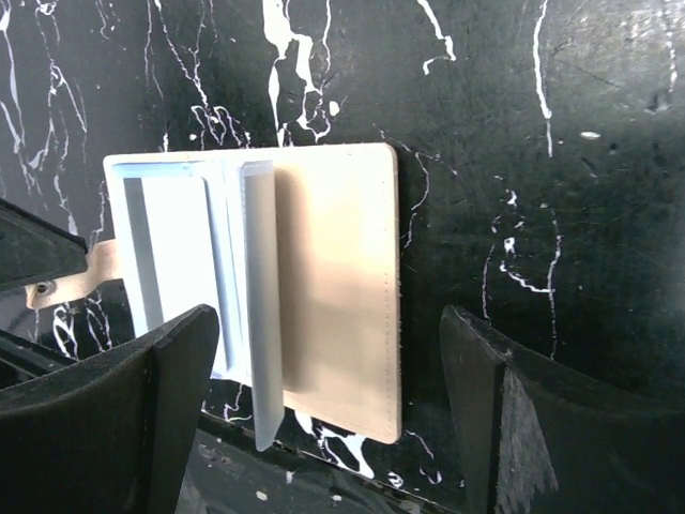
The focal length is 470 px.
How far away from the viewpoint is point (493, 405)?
95 millimetres

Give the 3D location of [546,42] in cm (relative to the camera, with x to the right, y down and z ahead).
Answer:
(5.3, -5.6, 11.9)

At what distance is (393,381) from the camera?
16.7 centimetres

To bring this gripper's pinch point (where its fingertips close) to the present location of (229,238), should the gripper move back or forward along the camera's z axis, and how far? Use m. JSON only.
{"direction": "forward", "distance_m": 0.022}

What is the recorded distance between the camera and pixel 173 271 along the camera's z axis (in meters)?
0.201

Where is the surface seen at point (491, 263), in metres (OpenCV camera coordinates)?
(0.045, 0.002, 0.140)

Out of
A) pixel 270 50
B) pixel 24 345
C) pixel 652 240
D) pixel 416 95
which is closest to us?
pixel 652 240

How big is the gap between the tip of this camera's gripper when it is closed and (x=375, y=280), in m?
0.023

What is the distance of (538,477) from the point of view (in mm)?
73

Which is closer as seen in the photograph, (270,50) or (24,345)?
(270,50)

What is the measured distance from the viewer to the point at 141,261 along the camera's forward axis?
20.8 cm

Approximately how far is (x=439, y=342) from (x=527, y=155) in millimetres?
66

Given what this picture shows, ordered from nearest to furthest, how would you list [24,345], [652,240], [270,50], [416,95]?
[652,240], [416,95], [270,50], [24,345]

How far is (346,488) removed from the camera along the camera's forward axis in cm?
20.0

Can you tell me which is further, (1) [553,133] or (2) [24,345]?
(2) [24,345]

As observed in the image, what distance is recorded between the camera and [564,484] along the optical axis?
0.212ft

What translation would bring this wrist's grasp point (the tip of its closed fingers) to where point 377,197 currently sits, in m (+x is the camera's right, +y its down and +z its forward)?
(0.017, -0.039, 0.004)

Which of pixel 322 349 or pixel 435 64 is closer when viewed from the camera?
pixel 435 64

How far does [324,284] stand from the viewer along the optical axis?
17.3 cm

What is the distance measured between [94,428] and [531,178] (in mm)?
119

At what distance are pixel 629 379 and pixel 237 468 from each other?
192 mm

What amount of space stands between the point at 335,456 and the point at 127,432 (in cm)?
12.7

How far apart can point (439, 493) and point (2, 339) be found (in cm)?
36.0

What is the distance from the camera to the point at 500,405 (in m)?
0.091

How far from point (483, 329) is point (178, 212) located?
13.0cm

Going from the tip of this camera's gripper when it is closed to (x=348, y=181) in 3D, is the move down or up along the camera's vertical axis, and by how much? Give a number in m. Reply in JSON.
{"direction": "up", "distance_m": 0.045}

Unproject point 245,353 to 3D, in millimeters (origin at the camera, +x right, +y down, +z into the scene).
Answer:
(-38, 38, 183)
